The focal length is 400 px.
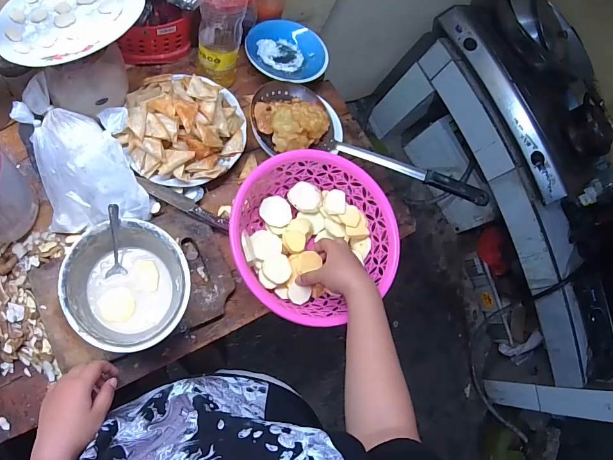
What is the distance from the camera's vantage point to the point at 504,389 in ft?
5.252

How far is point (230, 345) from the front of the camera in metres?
1.313

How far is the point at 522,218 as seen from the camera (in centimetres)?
121.0

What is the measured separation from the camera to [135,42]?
60.3cm

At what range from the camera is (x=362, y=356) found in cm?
46.2

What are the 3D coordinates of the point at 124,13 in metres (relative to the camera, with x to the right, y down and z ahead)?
(-0.224, -0.300, 0.432)

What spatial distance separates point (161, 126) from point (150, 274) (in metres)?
0.227

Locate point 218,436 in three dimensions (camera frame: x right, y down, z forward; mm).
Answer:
(-67, 169, 286)

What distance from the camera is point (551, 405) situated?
4.362ft

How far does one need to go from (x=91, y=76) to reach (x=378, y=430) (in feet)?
1.999

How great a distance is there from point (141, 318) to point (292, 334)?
0.919 m

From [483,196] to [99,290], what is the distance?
2.076 feet

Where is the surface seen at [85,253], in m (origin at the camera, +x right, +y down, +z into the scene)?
(-0.305, 0.027, 0.485)

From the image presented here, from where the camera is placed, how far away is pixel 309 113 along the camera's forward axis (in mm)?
638

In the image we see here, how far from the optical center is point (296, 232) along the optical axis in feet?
2.107

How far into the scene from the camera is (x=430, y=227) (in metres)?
1.683
